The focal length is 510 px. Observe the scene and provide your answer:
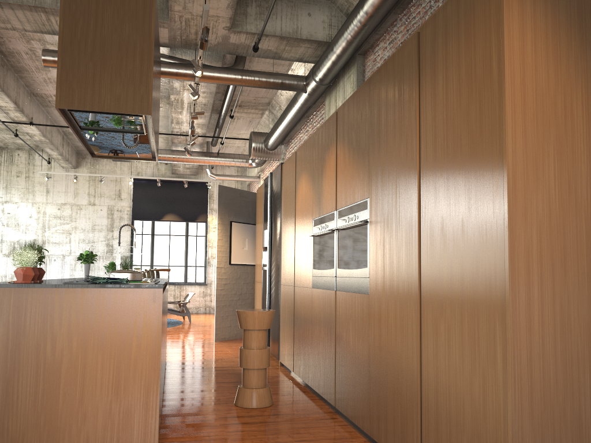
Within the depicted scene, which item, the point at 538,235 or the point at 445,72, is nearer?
the point at 538,235

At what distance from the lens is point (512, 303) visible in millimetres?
2429

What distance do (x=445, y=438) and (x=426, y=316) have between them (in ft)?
2.33

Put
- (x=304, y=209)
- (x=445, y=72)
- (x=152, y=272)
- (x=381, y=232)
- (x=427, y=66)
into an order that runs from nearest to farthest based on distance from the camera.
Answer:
(x=445, y=72), (x=427, y=66), (x=381, y=232), (x=304, y=209), (x=152, y=272)

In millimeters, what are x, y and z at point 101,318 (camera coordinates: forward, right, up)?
(3557, -1350, -561)

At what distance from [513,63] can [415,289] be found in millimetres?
1493

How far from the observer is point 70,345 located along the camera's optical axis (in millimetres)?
3499

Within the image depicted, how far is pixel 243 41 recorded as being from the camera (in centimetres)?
731

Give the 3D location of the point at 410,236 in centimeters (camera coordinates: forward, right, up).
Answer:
(346, 78, 1)

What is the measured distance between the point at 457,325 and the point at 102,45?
3118mm

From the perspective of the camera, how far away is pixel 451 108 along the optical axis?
299 centimetres

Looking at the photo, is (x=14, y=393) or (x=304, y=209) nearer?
(x=14, y=393)

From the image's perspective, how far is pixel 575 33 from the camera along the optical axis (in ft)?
8.59

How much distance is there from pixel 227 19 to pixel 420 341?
518 centimetres

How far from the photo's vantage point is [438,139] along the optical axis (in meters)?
3.13

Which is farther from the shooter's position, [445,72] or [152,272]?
[152,272]

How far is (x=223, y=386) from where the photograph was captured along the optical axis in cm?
609

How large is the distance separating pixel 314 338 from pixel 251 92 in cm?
698

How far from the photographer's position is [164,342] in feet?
16.9

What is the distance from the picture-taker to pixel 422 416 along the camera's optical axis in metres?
3.22

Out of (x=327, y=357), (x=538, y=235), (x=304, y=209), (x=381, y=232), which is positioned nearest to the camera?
(x=538, y=235)

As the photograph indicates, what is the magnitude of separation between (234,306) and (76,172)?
29.9ft

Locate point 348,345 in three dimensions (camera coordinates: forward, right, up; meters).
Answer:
(4.60, 0.48, -0.96)
